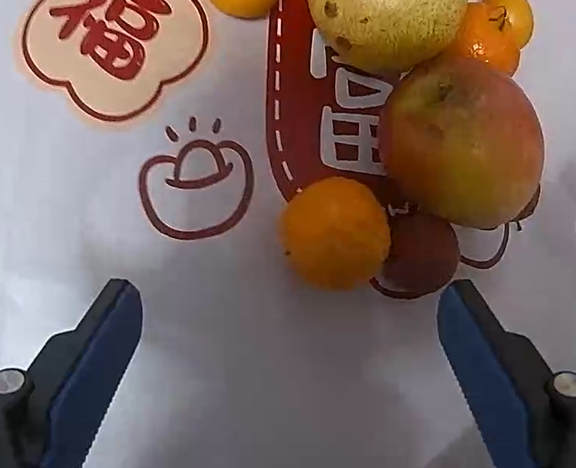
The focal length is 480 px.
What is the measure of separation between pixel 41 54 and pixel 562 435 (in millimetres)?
209

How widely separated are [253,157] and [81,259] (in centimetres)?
7.9

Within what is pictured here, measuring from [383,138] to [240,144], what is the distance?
5.7cm

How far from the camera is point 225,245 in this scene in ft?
0.60

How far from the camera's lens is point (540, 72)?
24.6 cm

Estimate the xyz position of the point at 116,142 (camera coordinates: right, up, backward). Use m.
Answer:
(-0.067, 0.034, -0.174)

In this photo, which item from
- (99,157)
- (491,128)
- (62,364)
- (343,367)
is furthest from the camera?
(343,367)

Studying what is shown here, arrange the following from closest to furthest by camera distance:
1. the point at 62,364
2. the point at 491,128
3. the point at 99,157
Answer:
the point at 62,364 < the point at 491,128 < the point at 99,157

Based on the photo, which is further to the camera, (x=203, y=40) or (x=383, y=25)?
(x=203, y=40)

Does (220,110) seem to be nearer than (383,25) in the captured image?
No

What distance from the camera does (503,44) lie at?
192 mm

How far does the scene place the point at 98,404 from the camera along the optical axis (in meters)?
0.09

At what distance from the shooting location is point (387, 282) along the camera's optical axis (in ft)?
0.66

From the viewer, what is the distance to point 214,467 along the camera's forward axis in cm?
17.2

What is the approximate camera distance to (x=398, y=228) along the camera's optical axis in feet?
0.61

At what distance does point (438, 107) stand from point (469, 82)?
0.01 m

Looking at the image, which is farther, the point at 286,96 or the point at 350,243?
the point at 286,96

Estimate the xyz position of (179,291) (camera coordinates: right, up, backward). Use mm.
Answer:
(-41, -22, -176)

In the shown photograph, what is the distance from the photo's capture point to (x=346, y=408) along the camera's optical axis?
7.49 inches

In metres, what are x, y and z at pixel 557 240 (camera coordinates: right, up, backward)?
(0.150, -0.008, -0.235)

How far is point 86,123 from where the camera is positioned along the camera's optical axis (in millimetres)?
170

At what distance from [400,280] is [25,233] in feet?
0.48
